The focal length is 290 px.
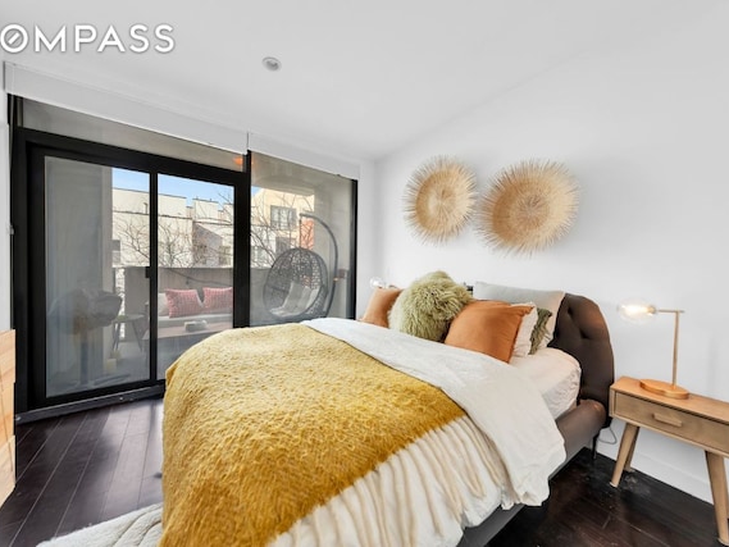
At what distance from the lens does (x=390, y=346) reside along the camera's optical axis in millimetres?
1602

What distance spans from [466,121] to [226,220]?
2.39 m

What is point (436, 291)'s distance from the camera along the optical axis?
6.25ft

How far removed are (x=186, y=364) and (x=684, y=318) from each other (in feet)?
8.60

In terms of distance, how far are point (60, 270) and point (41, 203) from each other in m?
0.49

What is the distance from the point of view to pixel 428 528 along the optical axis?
807 millimetres

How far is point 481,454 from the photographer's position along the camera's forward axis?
1.01 m

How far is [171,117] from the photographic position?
2334 millimetres

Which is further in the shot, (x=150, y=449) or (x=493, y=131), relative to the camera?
(x=493, y=131)

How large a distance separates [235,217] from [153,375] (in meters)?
1.58

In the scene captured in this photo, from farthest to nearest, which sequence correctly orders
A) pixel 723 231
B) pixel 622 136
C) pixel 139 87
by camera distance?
pixel 139 87, pixel 622 136, pixel 723 231

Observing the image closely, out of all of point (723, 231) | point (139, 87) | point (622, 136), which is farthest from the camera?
point (139, 87)

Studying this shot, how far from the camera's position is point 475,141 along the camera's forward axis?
2.58 metres

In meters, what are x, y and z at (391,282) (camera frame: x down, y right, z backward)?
(0.10, 0.30, -3.44)

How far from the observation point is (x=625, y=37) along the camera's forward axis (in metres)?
1.82

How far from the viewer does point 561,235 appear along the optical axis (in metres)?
2.06

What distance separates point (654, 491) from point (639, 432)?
28 cm

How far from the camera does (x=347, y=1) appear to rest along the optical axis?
1565 mm

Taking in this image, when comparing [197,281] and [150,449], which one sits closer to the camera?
[150,449]

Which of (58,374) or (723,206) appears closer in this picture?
(723,206)

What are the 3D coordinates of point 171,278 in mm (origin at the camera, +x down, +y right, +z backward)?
(45, -1719, -2532)

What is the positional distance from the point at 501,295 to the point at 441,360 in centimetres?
97

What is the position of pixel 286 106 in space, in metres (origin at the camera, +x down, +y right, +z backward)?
(-1.44, -0.68, -2.51)
